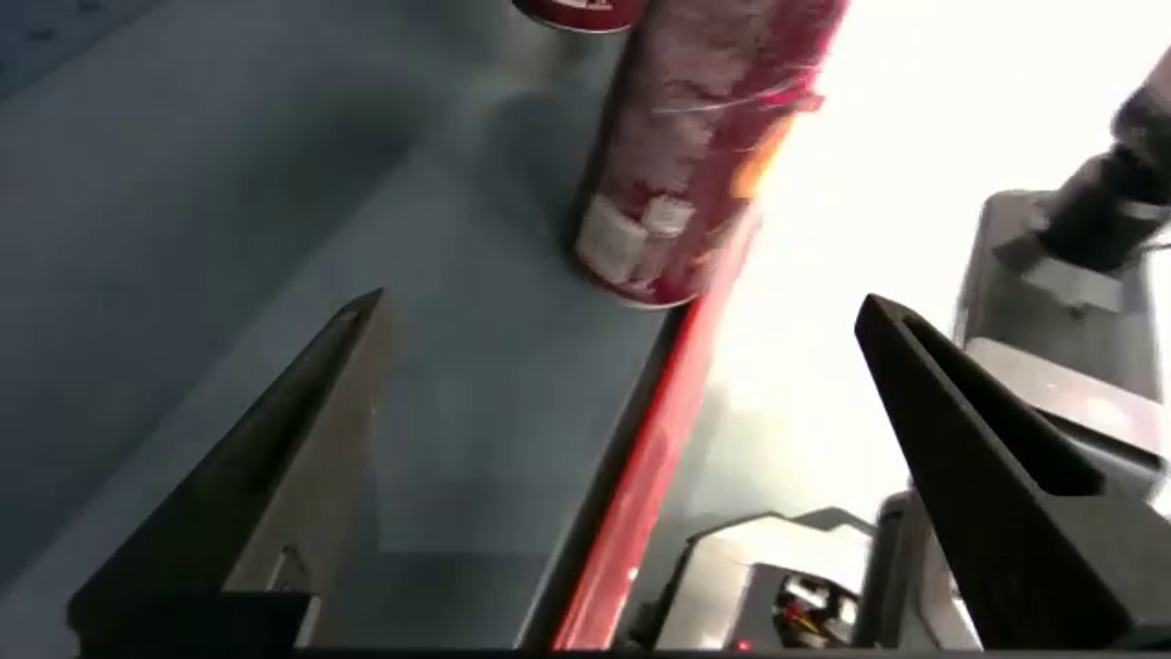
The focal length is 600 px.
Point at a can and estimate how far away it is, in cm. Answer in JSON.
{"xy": [714, 81], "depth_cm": 16.4}
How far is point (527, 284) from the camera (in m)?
0.247
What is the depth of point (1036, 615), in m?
0.076
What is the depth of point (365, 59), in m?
0.300
